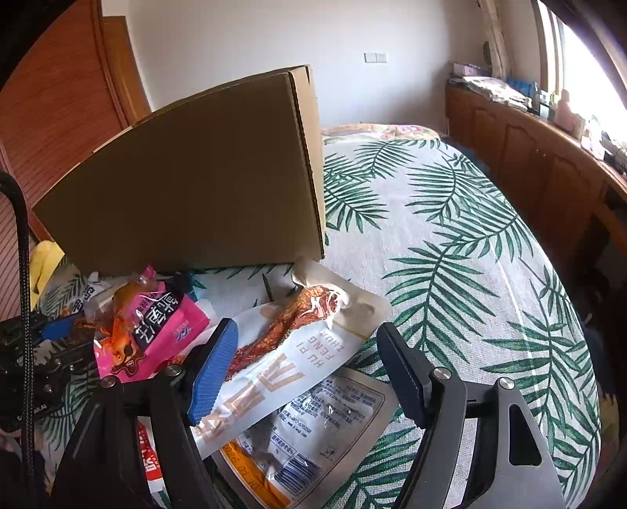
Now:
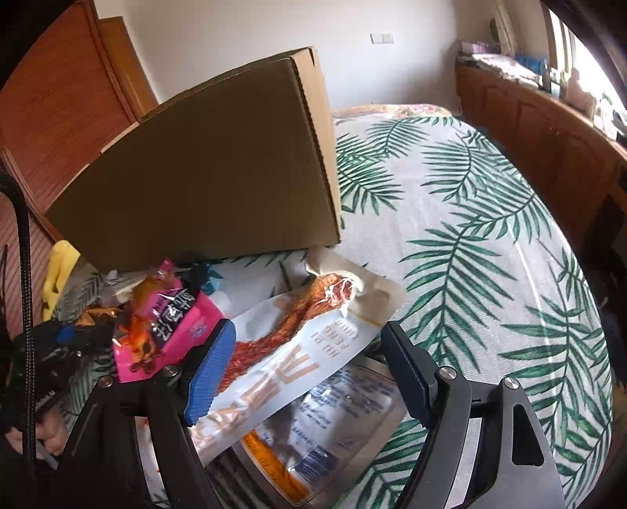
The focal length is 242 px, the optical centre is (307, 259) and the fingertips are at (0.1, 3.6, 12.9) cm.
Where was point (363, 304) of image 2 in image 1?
[347, 317]
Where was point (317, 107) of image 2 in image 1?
[309, 123]
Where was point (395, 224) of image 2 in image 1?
[379, 242]
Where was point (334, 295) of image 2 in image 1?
[320, 306]
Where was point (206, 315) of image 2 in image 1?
[190, 319]
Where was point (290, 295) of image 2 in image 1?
[276, 304]
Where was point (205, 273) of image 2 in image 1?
[189, 281]
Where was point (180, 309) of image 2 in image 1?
[163, 311]
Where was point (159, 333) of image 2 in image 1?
[142, 336]
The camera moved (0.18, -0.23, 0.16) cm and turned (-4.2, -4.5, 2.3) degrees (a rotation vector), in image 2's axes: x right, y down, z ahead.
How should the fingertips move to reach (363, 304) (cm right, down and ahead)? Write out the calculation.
In image 1: (347, 317)
Lens distortion: small
Without the rotation = (347, 317) rotated by (4.2, 4.5, -2.3) degrees = (368, 297)
Parallax in y = 297 - 304 = -7 px, too small to triangulate
Depth ~ 11.9 cm
Right of the camera = (x - centre x) * depth / focal length = (363 - 307) * 11.9 / 242 = 2.8 cm
Down from the camera = (y - centre y) * depth / focal length = (304 - 259) * 11.9 / 242 = 2.2 cm
Offset = (right, down, depth) - fingertips = (2.8, 2.2, 11.9) - (0.1, 3.6, 12.9) = (2.7, -1.4, -1.0) cm
Between the fingers? maybe
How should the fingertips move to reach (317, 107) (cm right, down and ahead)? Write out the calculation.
In image 1: (309, 123)
Lens distortion: too large to triangulate
Depth ~ 12.1 cm
Right of the camera ~ 0.6 cm
Down from the camera ~ -8.9 cm
Offset = (right, down, depth) - fingertips = (0.6, -8.9, 12.1) - (0.1, 3.6, 12.9) = (0.5, -12.5, -0.8) cm
Between the fingers? no
